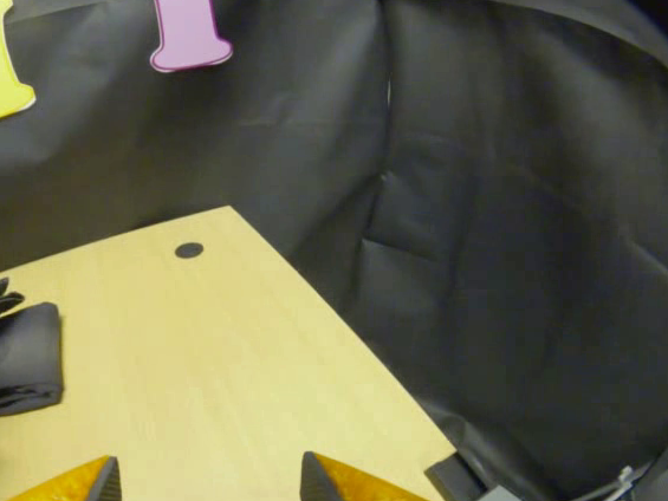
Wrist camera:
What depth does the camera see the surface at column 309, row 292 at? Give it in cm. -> 56.1
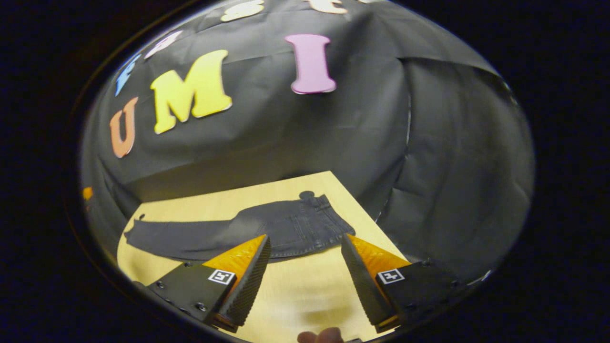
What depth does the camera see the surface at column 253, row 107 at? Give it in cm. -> 42.4
